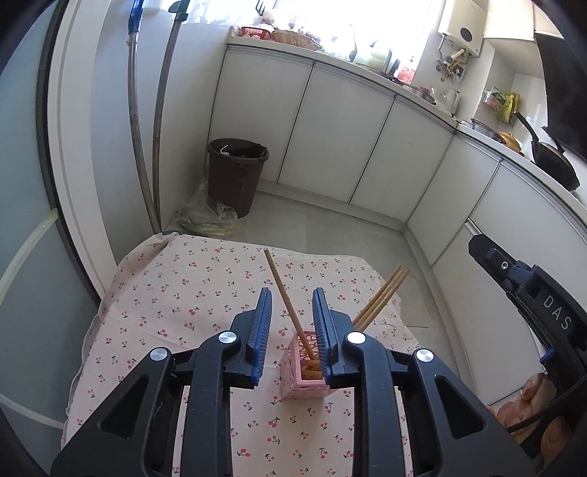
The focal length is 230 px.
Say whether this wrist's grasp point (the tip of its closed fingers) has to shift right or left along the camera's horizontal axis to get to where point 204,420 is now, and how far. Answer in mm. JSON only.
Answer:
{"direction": "left", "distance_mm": 23}

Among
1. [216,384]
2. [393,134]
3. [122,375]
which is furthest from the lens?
[393,134]

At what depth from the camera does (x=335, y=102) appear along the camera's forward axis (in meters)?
0.866

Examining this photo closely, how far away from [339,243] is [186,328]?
84.8 centimetres

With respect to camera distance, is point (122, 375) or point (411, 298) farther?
point (411, 298)

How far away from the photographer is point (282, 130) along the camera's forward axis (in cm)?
96.3

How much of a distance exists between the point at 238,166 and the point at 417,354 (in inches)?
32.58

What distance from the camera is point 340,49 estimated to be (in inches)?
42.85

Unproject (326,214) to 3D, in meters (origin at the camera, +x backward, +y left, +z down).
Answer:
(-1.230, -0.180, -0.140)

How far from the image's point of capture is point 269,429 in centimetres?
22.5

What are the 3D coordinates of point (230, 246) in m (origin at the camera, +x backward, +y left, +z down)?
(-0.469, 0.134, 0.015)

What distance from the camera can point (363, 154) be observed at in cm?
102.1

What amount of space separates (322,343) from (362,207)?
1.216 m

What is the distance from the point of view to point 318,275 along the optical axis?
0.475 meters

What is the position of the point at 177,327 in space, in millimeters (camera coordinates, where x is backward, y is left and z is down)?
(-304, 184, 138)

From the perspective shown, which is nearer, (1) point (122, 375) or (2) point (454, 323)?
(1) point (122, 375)

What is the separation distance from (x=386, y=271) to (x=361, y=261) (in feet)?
1.670

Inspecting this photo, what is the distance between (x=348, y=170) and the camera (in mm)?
1081

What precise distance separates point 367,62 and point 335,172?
2.656 ft

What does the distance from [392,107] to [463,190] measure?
0.511 meters

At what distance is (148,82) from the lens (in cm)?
37.5

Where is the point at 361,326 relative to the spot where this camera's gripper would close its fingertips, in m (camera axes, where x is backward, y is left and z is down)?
(-0.123, -0.083, 0.071)

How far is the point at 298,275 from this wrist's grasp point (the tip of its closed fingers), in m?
0.332

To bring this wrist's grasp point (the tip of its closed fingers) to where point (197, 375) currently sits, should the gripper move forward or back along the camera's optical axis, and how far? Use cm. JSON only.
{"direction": "back", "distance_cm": 7.3}

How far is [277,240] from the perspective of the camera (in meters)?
0.952

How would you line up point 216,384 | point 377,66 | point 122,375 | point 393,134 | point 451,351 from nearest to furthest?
point 216,384 → point 122,375 → point 451,351 → point 393,134 → point 377,66

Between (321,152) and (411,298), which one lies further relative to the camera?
(321,152)
